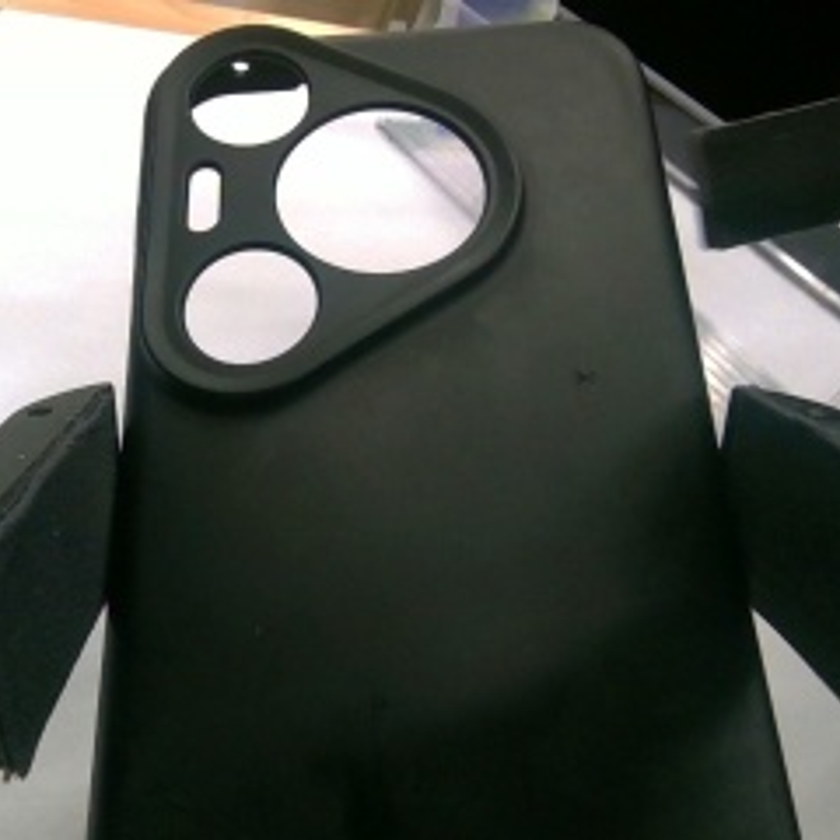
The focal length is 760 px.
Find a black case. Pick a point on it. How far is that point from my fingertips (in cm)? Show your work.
Where the fingertips would meet: at (407, 433), depth ≈ 11.2 cm
Black case: at (435, 645), depth ≈ 8.3 cm
Forward = object depth - fingertip depth = 8.3 - 11.2 = -2.9 cm
Right of the fingertips ≈ 0.1 cm
Down from the fingertips ≈ 2.3 cm
Straight-line distance = √(forward² + right² + down²) = √((-2.9)² + 0.1² + 2.3²) = 3.7 cm
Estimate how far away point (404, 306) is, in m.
0.09
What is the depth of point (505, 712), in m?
0.08
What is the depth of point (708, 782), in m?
0.08
